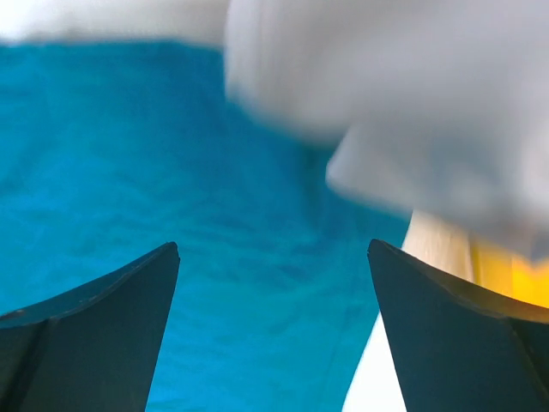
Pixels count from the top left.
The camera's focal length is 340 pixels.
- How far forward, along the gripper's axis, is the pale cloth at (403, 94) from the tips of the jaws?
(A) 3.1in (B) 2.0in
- (B)
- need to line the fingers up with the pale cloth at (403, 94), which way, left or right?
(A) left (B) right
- (B)
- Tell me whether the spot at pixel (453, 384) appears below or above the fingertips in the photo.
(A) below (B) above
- (A)
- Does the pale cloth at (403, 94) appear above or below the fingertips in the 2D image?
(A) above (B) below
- (A)
